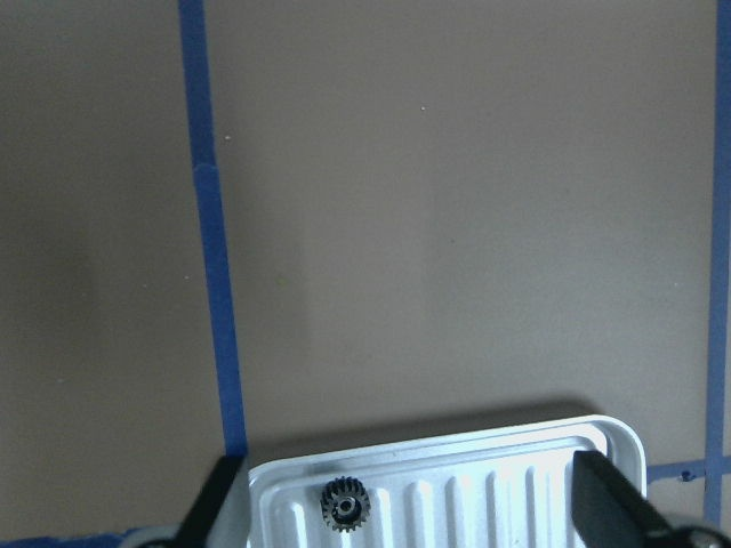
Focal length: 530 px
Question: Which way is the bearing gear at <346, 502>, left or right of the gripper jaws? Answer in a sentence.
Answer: Relative to the end effector, the bearing gear at <346, 502> falls on the left.

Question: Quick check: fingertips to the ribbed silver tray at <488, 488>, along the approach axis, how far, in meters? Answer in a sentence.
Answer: In the pointing direction, the distance still to close between the jaws and the ribbed silver tray at <488, 488> is 0.089 m.

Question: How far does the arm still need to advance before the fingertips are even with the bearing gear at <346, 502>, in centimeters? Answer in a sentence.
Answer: Only counting the approach direction, the bearing gear at <346, 502> is forward of the fingertip plane by 7.3 cm.

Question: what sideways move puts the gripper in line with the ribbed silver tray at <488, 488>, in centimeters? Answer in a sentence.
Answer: To be in line with the ribbed silver tray at <488, 488>, the fingertips should slide 4.5 cm to the right.

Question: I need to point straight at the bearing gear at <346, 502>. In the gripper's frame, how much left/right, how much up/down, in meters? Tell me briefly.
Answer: Move 0.022 m to the left and 0.052 m down.

